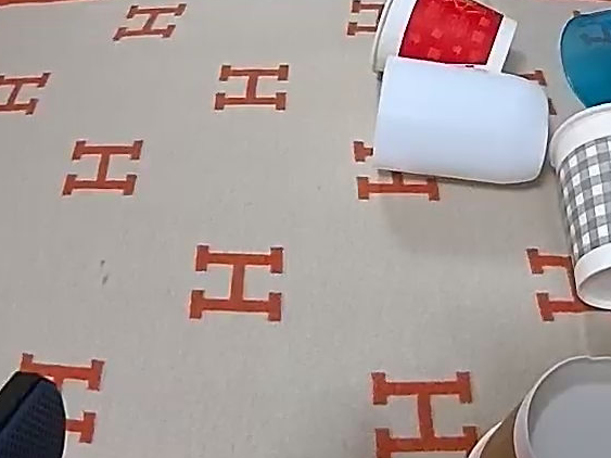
Quick one: the white cup seen at [463, 124] narrower than 5 cm? (Y/N) Answer: N
In the displayed image, does the red cup seen at [428, 21] lie down or up relative to the white cup seen at [463, 124]? Answer: up
